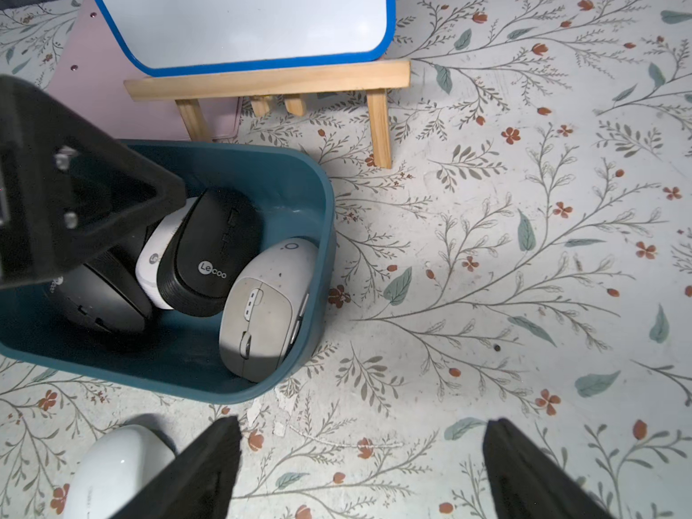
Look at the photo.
Quick one: lateral offset from the jaws to the grey-beige oval mouse at column 266, row 302?
It's 70 millimetres left.

Suppose you drive the end effector forward by 200 millimetres. Would you still come up short of the grey-beige oval mouse at column 266, row 302? Write 1 for yes and 0 for no.
0

